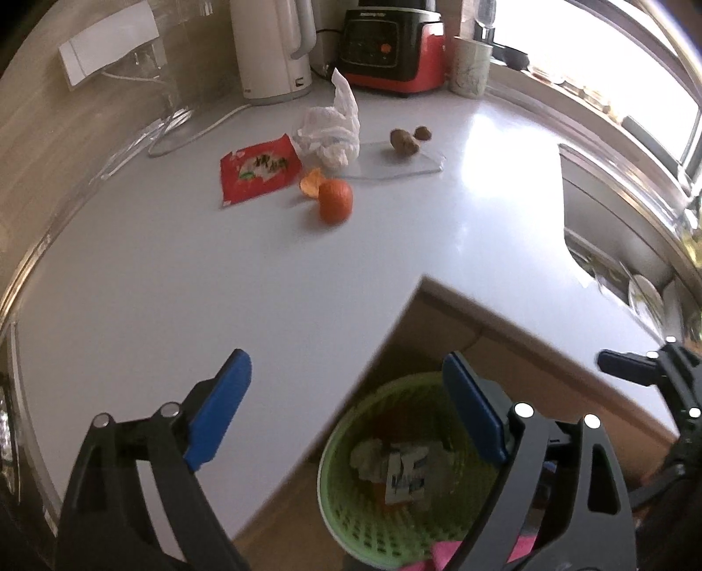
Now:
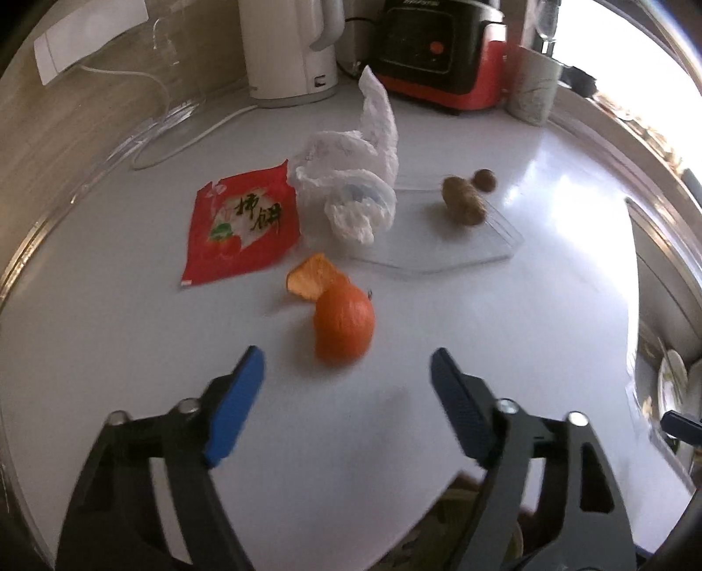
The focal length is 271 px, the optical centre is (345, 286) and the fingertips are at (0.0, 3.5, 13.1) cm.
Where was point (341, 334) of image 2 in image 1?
[334, 201]
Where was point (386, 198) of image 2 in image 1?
[353, 141]
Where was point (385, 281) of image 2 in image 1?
[357, 185]
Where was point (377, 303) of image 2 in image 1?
[354, 190]
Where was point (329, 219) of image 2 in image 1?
[320, 157]
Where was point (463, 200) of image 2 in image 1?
[402, 139]
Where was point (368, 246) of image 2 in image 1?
[345, 166]
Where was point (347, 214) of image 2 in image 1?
[331, 149]
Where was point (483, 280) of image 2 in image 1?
[422, 182]
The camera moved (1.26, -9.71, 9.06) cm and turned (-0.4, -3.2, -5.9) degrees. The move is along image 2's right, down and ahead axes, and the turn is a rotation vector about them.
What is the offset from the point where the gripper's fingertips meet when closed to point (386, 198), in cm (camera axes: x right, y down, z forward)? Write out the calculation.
In image 1: (353, 141)
Lens distortion: too large to triangulate
Estimated depth ≈ 16.3 cm
Right of the camera ≈ 2.5 cm
Down from the camera ≈ -5.5 cm
Offset = (right, down, depth) - fingertips = (2.5, -5.5, 16.3) - (0.0, 3.5, 13.1) = (2.5, -9.0, 3.2) cm
Would the fingertips close on that exact spot? no
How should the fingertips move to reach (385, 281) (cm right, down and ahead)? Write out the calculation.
In image 1: (357, 185)
Lens distortion: too large to triangulate
Estimated depth ≈ 16.6 cm
Right of the camera = (x - centre x) * depth / focal length = (385 - 345) * 16.6 / 271 = 2.5 cm
Down from the camera = (y - centre y) * depth / focal length = (281 - 286) * 16.6 / 271 = -0.3 cm
Offset = (right, down, depth) - fingertips = (2.5, -0.3, 16.6) - (0.0, 3.5, 13.1) = (2.5, -3.8, 3.5) cm
Would the fingertips close on that exact spot? no
